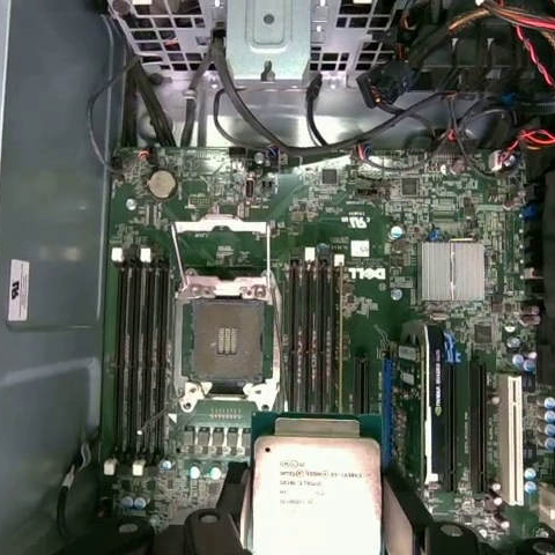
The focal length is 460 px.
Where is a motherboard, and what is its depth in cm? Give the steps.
Pixel: (278, 283)
Edges: (106, 338), (536, 350)
Apparent size = sqrt((536 - 106)**2 + (350 - 338)**2) = 430 px
Physical size ~ 30.5 cm
Distance = focal length * physical size / apparent size = 460 * 30.5 / 430 = 32.6 cm
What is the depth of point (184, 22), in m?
0.293
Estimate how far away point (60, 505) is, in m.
0.271
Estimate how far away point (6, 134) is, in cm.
20.4
